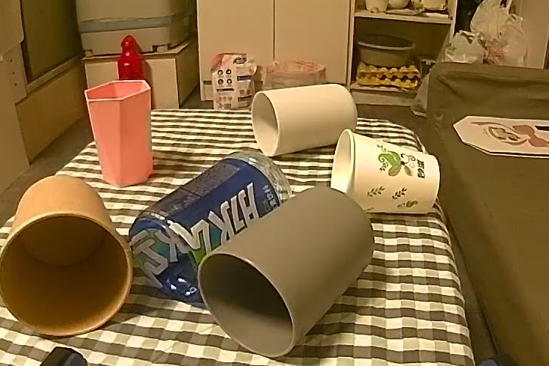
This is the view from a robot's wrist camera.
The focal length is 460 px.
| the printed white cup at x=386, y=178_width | 6 centimeters. |
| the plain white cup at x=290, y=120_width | 7 centimeters. |
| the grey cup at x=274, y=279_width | 6 centimeters. |
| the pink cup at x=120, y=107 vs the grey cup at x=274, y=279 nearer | The grey cup. |
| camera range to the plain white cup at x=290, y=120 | 46 centimeters. |
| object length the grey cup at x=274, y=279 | 12 centimeters. |
